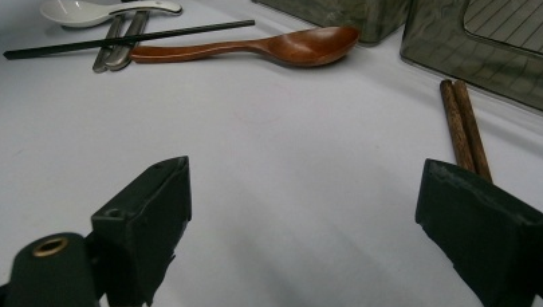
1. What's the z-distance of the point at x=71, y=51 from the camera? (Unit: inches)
From the look of it, the point at x=71, y=51 is 10.6 inches from the camera.
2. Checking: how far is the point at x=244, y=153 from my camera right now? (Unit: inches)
The estimated depth of the point at x=244, y=153 from the camera is 6.5 inches.
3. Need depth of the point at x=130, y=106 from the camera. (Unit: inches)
The camera is separated from the point at x=130, y=106 by 8.1 inches.
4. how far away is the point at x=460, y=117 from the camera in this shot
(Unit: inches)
Along the camera's viewing axis, the point at x=460, y=117 is 6.2 inches out.
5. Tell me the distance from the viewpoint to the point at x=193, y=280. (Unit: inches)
In camera coordinates, the point at x=193, y=280 has a depth of 4.9 inches.
